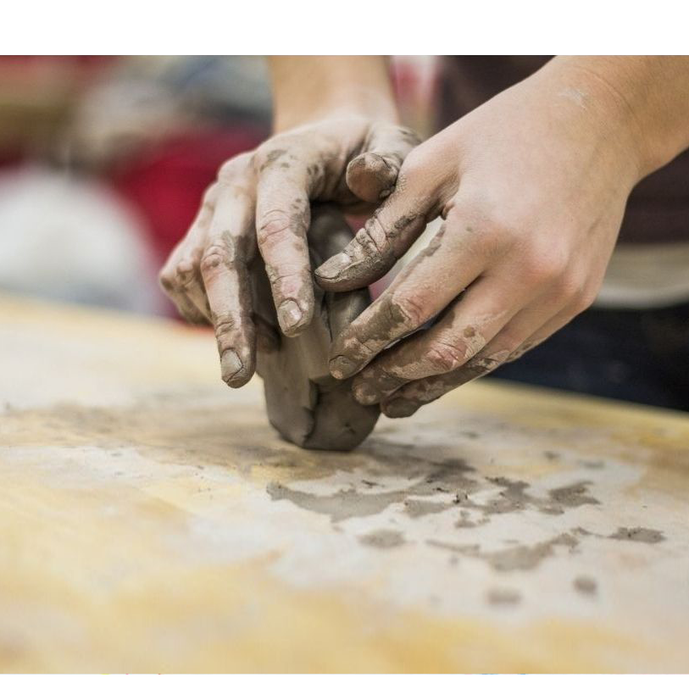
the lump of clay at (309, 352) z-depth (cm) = 52
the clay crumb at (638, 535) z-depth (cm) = 48
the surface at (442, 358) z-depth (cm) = 50
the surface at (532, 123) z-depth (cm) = 50
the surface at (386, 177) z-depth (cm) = 51
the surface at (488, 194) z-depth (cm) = 48
